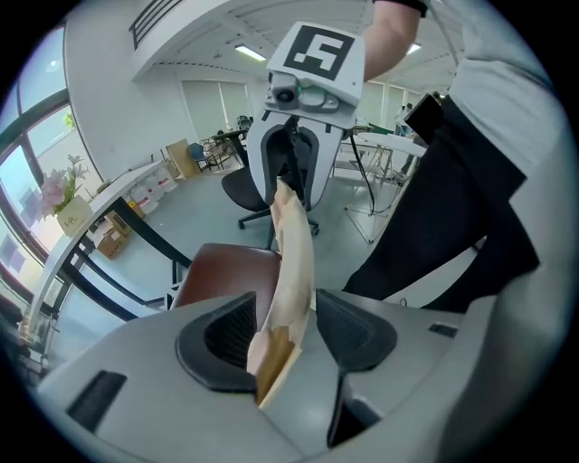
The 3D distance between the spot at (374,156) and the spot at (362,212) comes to 1.08 meters.
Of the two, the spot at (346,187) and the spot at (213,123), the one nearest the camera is the spot at (346,187).
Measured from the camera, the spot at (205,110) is 2.75 meters away.
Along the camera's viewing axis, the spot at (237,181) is 0.83 meters out.
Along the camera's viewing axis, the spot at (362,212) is 1.15 meters out.
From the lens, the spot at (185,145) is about 2.45 meters away.
